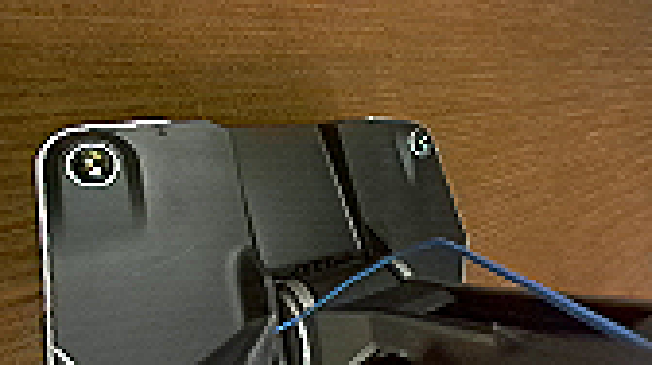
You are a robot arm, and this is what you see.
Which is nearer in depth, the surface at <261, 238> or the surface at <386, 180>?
The surface at <261, 238> is nearer the lens.
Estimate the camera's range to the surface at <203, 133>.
502 millimetres, roughly.
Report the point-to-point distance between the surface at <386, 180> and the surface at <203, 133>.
My estimate is 317 millimetres.
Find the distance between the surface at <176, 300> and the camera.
431 millimetres, roughly.
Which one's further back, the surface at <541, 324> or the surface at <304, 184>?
It's the surface at <304, 184>.
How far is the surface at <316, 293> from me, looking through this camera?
416 millimetres or so.
